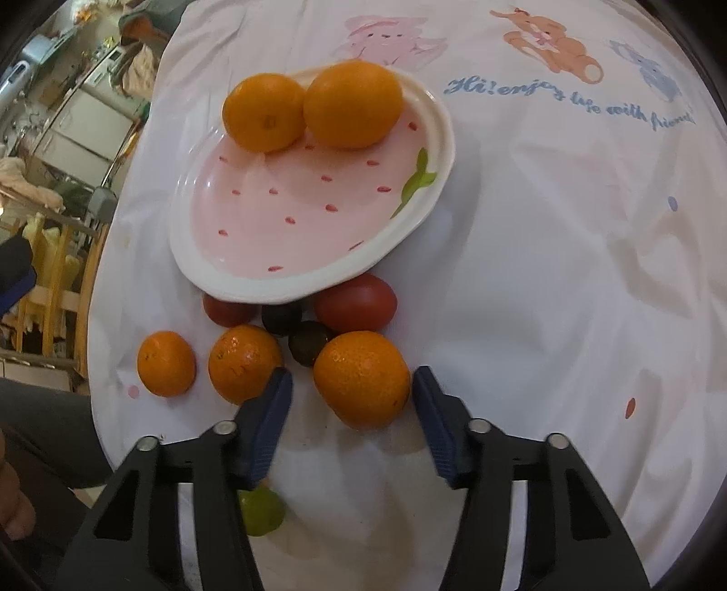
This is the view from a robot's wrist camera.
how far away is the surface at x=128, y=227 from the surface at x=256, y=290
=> 16.9 cm.
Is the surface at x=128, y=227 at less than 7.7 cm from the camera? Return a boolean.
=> False
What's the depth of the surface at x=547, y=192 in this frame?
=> 11.1 cm.
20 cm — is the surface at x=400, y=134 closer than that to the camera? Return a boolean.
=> True
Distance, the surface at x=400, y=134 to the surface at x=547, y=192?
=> 9.6 cm.
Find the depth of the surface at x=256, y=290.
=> 13.6 cm.
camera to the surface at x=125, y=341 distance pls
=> 16.7 cm.
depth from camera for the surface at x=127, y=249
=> 18.0 cm.
